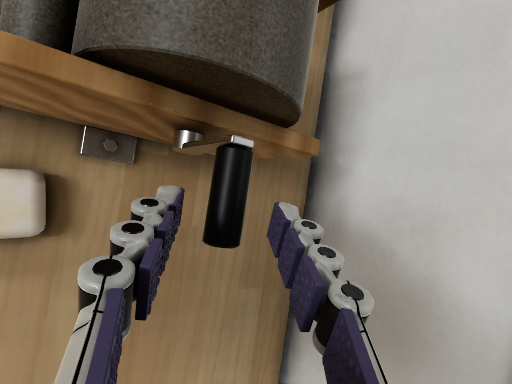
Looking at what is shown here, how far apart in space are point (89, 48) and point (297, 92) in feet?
0.409

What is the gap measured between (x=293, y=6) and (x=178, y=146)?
0.121 meters

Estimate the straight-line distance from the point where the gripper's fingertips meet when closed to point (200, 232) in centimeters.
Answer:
23.1

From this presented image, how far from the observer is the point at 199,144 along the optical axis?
0.194 metres

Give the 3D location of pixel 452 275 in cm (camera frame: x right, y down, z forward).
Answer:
(20.1, 8.5, 29.9)

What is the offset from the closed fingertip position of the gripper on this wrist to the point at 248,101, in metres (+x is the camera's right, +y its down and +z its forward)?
(0.009, -0.082, 0.058)

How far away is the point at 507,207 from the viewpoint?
271 mm

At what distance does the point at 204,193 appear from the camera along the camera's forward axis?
36.8 centimetres

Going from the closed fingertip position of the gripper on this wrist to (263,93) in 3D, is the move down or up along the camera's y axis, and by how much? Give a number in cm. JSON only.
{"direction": "up", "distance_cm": 8.1}

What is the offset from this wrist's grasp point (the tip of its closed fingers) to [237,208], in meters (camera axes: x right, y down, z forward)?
(0.004, -0.009, 0.014)

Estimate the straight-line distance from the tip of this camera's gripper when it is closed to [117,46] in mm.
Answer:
110

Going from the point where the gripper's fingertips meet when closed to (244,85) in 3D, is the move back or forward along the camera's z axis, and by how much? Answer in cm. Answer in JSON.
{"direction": "forward", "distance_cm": 2.9}

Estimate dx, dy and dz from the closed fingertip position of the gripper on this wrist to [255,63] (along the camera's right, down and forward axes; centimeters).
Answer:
(1.4, -9.0, 1.5)

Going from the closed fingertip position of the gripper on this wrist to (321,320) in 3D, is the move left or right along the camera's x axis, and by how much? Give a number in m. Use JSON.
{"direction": "right", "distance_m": 0.037}

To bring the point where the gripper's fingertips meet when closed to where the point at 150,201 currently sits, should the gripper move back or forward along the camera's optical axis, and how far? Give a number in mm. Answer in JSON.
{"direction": "back", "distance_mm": 18}

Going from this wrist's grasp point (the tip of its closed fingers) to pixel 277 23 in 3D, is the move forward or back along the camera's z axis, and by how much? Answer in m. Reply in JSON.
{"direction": "forward", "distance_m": 0.022}

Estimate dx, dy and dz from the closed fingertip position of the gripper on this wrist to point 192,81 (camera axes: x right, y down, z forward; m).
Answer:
(-0.026, -0.088, 0.036)

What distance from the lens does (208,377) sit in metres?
0.391

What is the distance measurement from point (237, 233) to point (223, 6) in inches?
4.76

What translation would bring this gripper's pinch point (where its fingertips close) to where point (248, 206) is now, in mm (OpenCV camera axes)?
(4, 2, 260)
